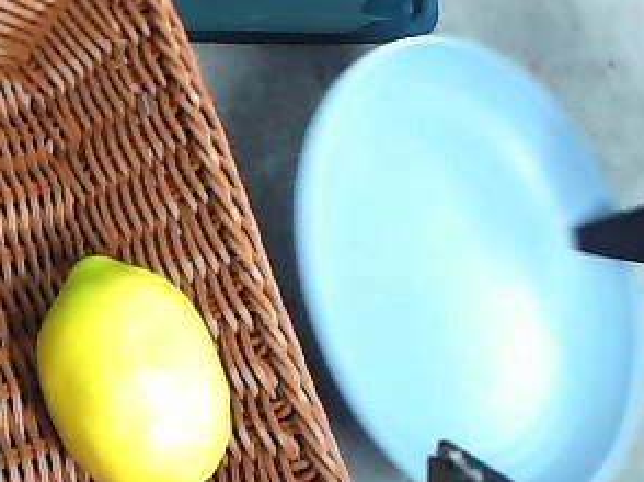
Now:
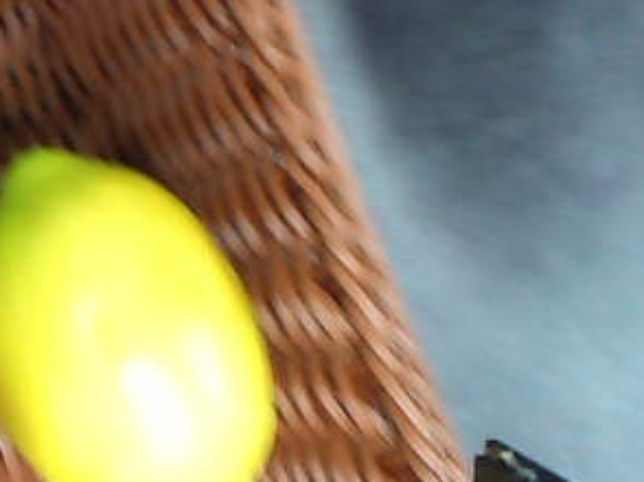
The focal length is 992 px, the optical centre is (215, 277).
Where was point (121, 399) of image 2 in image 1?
[152, 393]
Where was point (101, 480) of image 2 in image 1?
[133, 450]
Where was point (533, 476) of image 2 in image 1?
on the gripper
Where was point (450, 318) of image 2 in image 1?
hidden
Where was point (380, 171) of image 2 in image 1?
hidden
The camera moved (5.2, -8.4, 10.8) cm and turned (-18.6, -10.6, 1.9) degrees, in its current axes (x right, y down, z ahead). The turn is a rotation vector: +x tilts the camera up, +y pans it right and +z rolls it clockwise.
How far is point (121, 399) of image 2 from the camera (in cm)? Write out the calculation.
In image 1: (152, 393)
Lens distortion: small
Corrected for the turn = (152, 393) rotated by (18.6, 10.6, -1.9) degrees = (337, 65)
Disparity in y = 65 − 399 = -334 px
Pixels from centre = 65 − 277 = -212 px
Depth = (focal length × move down − pixels from centre × move ahead) ÷ disparity = (992 × (-8.4) − (-212) × 10.8) ÷ (-334) = (-8332.8 − (-2289.6)) ÷ (-334) = -6043.2 ÷ (-334) = 18.1 cm
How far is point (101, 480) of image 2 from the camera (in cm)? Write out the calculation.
In image 1: (133, 450)
Lens distortion: small
Corrected for the turn = (133, 450) rotated by (18.6, 10.6, -1.9) degrees = (319, 124)
Disparity in y = 124 − 480 = -356 px
Pixels from centre = 124 − 277 = -153 px
Depth = (focal length × move down − pixels from centre × move ahead) ÷ disparity = (992 × (-8.4) − (-153) × 10.8) ÷ (-356) = (-8332.8 − (-1652.4)) ÷ (-356) = -6680.4 ÷ (-356) = 18.8 cm
